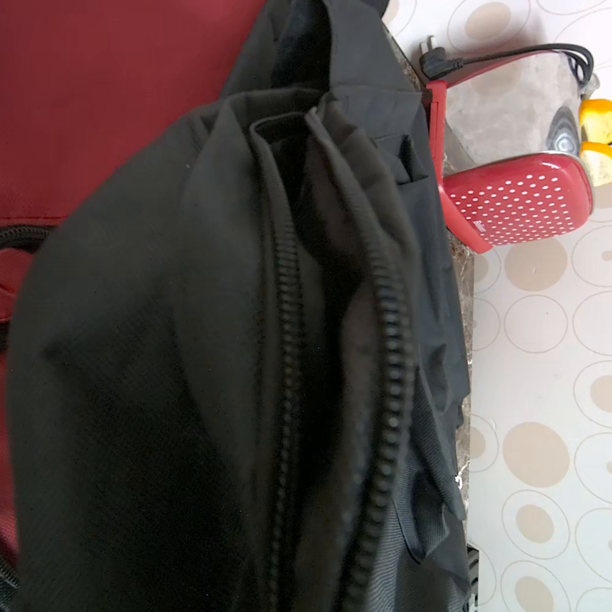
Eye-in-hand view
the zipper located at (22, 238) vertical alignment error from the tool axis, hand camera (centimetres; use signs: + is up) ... 4
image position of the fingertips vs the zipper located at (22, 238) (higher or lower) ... lower
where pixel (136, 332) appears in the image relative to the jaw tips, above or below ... above
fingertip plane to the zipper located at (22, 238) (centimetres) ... 9
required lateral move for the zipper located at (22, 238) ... left
